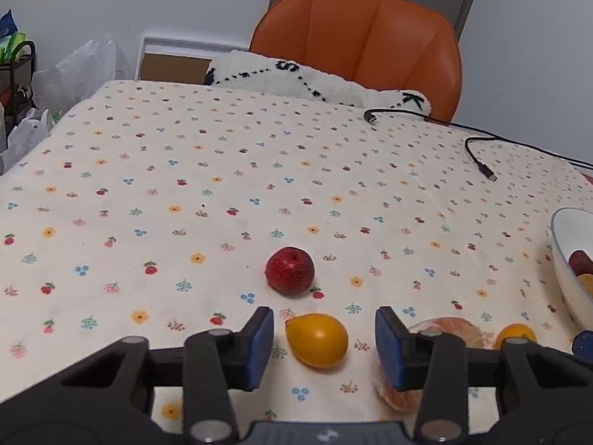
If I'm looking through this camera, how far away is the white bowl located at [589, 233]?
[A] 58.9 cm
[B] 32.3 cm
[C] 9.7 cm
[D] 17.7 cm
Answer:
B
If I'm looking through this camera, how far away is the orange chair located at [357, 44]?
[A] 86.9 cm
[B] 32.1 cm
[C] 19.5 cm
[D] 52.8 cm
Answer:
A
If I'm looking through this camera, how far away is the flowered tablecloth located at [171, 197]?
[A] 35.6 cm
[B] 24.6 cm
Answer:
B
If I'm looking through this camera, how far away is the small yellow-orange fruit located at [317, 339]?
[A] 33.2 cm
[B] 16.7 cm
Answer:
B
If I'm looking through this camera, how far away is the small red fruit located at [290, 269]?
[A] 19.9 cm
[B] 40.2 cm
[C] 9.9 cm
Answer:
A
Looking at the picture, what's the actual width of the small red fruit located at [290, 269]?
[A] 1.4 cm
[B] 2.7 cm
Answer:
B
